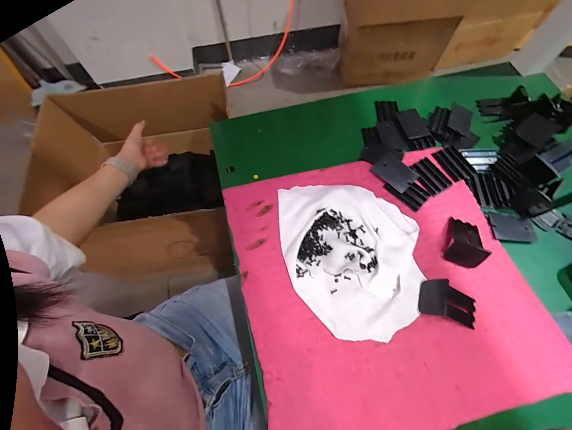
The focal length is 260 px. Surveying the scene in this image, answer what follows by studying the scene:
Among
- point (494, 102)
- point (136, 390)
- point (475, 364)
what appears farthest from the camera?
point (494, 102)

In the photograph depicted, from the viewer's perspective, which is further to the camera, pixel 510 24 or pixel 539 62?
pixel 510 24

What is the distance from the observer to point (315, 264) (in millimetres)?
313

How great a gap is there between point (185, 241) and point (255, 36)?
1.127m

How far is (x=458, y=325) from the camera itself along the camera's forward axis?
0.288m

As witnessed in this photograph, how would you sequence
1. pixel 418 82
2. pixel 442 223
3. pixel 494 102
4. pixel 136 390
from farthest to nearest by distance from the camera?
pixel 418 82 > pixel 494 102 > pixel 442 223 > pixel 136 390

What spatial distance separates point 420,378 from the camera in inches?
10.57

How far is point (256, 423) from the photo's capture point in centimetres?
41.0

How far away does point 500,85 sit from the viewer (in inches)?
17.87

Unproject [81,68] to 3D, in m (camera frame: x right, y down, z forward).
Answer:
(-0.997, -0.713, 1.267)

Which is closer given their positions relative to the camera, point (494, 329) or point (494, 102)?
point (494, 329)

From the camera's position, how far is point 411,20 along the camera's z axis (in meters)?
1.122

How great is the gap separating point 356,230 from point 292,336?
5.77 inches

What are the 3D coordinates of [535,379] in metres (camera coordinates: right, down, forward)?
(0.254, 0.167, 0.264)

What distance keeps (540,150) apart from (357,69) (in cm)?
126.0

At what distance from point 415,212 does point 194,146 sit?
3.292 ft

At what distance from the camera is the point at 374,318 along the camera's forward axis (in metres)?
0.288

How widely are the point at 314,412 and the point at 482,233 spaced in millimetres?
290

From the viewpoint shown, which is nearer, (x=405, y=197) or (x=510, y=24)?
(x=405, y=197)

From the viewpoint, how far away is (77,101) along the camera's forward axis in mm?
832

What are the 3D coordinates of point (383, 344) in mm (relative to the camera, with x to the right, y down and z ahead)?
(105, 140, 280)

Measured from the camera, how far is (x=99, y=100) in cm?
81.7

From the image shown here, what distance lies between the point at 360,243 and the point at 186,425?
11.37 inches
